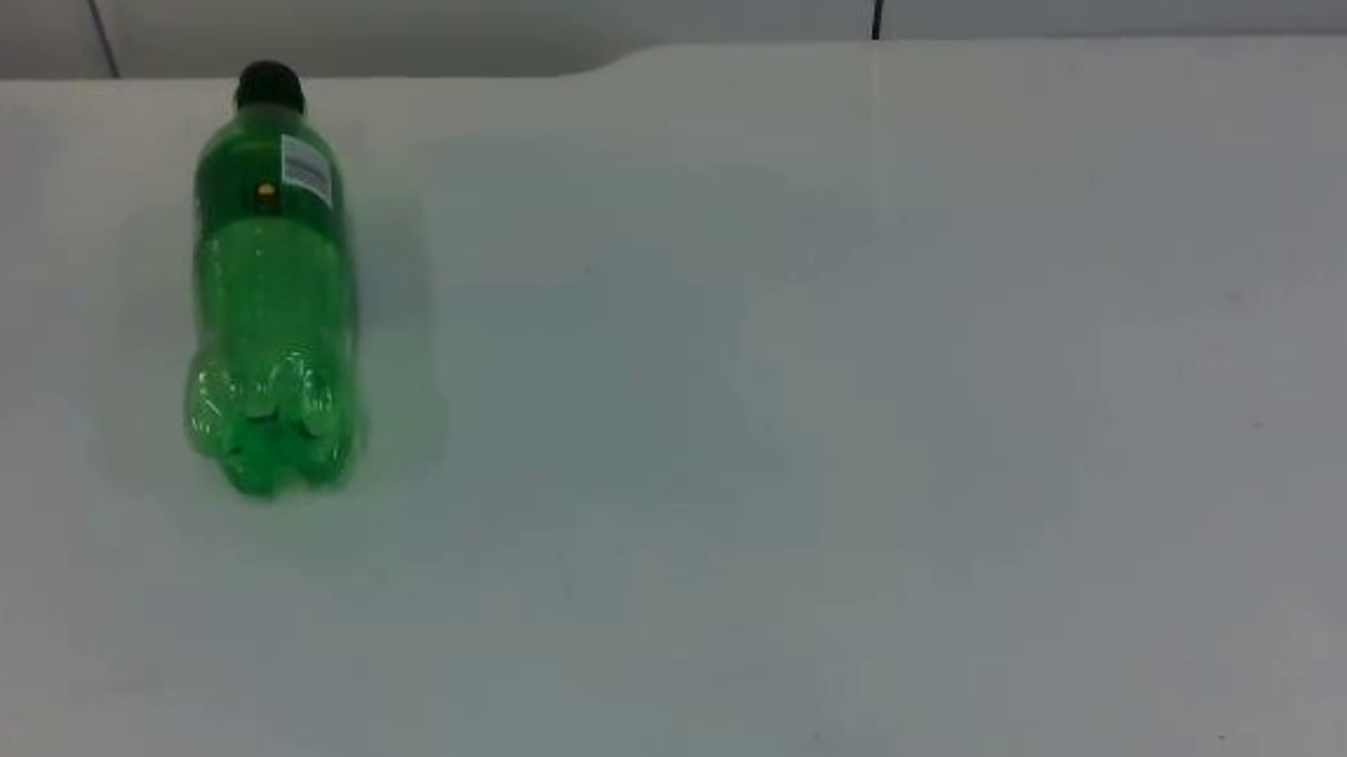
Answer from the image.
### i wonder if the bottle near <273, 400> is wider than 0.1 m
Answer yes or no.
No.

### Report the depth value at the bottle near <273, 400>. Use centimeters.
51.4 cm.

